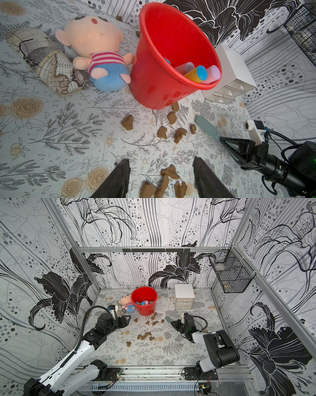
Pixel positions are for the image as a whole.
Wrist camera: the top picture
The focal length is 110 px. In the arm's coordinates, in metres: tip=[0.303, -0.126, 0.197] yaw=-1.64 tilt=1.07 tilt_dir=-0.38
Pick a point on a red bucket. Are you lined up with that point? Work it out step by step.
Red bucket: pixel (153, 82)
Going straight down, the gripper lands at: (116, 166)
Offset right in the picture ≈ 0.022 m
Offset up in the picture ≈ 0.133 m
Picture right, in the arm's axes = (cos(yaw), sin(yaw)) = (cos(-1.64), sin(-1.64)) = (-0.069, -0.998)
Picture up, in the arm's axes = (-sin(yaw), cos(yaw)) = (0.998, -0.069)
Move = offset right · picture right + offset up · picture up = 0.022 · (-0.069, -0.998) + 0.133 · (0.998, -0.069) = (0.131, -0.031) m
New position = tip + move = (0.303, -0.126) + (0.131, -0.031) = (0.434, -0.157) m
Length of the move = √(0.131² + (-0.031)²) = 0.135 m
Lined up (within 0.02 m)? 0.135 ≥ 0.02, so no
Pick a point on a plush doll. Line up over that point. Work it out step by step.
Plush doll: pixel (102, 56)
Going straight down, the gripper lands at: (116, 166)
Offset right in the picture ≈ -0.081 m
Offset up in the picture ≈ 0.194 m
Picture right, in the arm's axes = (cos(yaw), sin(yaw)) = (cos(-1.64), sin(-1.64)) = (-0.069, -0.998)
Picture up, in the arm's axes = (-sin(yaw), cos(yaw)) = (0.998, -0.069)
Move = offset right · picture right + offset up · picture up = -0.081 · (-0.069, -0.998) + 0.194 · (0.998, -0.069) = (0.199, 0.067) m
New position = tip + move = (0.303, -0.126) + (0.199, 0.067) = (0.502, -0.059) m
Length of the move = √(0.199² + 0.067²) = 0.210 m
Lined up before the move (within 0.02 m)? 0.210 ≥ 0.02, so no
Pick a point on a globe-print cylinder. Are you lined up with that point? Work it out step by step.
Globe-print cylinder: pixel (46, 59)
Going straight down, the gripper lands at: (116, 166)
Offset right in the picture ≈ -0.174 m
Offset up in the picture ≈ 0.169 m
Picture right, in the arm's axes = (cos(yaw), sin(yaw)) = (cos(-1.64), sin(-1.64)) = (-0.069, -0.998)
Picture up, in the arm's axes = (-sin(yaw), cos(yaw)) = (0.998, -0.069)
Move = offset right · picture right + offset up · picture up = -0.174 · (-0.069, -0.998) + 0.169 · (0.998, -0.069) = (0.181, 0.162) m
New position = tip + move = (0.303, -0.126) + (0.181, 0.162) = (0.484, 0.036) m
Length of the move = √(0.181² + 0.162²) = 0.243 m
Lined up (within 0.02 m)? 0.243 ≥ 0.02, so no
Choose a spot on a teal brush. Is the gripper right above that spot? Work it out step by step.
Teal brush: pixel (206, 127)
Going straight down, the gripper lands at: (116, 166)
Offset right in the picture ≈ 0.305 m
Offset up in the picture ≈ 0.119 m
Picture right, in the arm's axes = (cos(yaw), sin(yaw)) = (cos(-1.64), sin(-1.64)) = (-0.069, -0.998)
Picture up, in the arm's axes = (-sin(yaw), cos(yaw)) = (0.998, -0.069)
Move = offset right · picture right + offset up · picture up = 0.305 · (-0.069, -0.998) + 0.119 · (0.998, -0.069) = (0.098, -0.313) m
New position = tip + move = (0.303, -0.126) + (0.098, -0.313) = (0.401, -0.439) m
Length of the move = √(0.098² + (-0.313)²) = 0.328 m
Lined up (within 0.02 m)? 0.328 ≥ 0.02, so no
